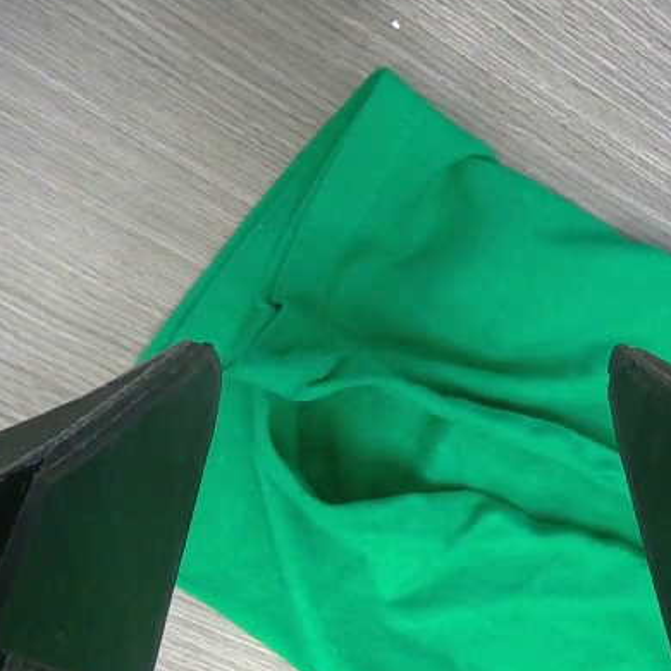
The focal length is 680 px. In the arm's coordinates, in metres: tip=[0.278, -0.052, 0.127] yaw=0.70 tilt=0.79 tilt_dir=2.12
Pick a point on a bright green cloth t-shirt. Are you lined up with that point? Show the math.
Bright green cloth t-shirt: at (417, 525)
Where the gripper would land if it went straight down: (370, 301)
Error right in the picture: about 0.017 m
Error up in the picture: about -0.086 m
Picture right, in the arm's axes = (cos(yaw), sin(yaw)) = (cos(0.70), sin(0.70)) = (0.765, 0.644)
Picture up, in the arm's axes = (-sin(yaw), cos(yaw)) = (-0.644, 0.765)
Move = error right * picture right + error up * picture up = 0.017 * (0.765, 0.644) + (-0.086) * (-0.644, 0.765) = (0.068, -0.055) m
New position = tip + move = (0.278, -0.052) + (0.068, -0.055) = (0.346, -0.107) m
Length of the move = sqrt(0.068^2 + (-0.055)^2) = 0.087 m
Lined up (within 0.02 m)? 0.087 >= 0.02, so no
